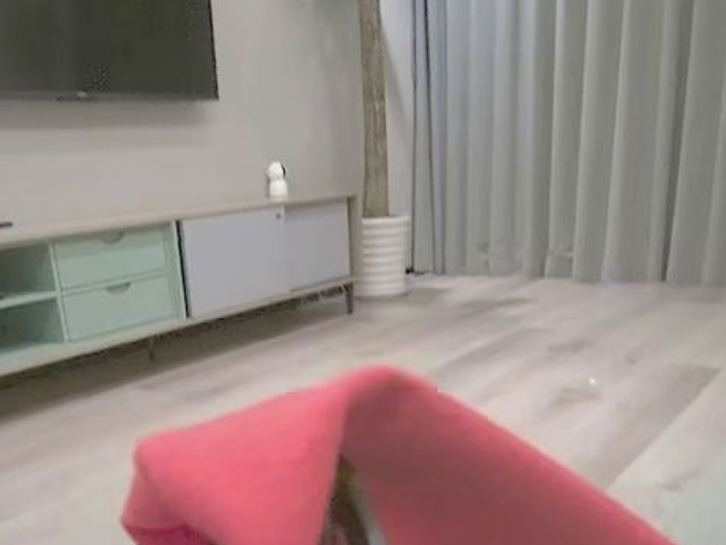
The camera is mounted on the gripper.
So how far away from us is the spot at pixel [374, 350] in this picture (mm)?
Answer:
Roughly 2657 millimetres.
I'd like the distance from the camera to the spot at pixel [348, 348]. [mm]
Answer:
Roughly 2694 millimetres.
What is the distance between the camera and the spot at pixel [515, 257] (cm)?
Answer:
Roughly 412.2 centimetres.
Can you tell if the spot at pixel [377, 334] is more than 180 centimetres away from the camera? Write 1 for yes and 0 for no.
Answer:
1
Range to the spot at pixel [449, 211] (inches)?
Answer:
Roughly 169.6 inches.
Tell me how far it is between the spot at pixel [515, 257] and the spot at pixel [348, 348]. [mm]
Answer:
Roughly 1678 millimetres.
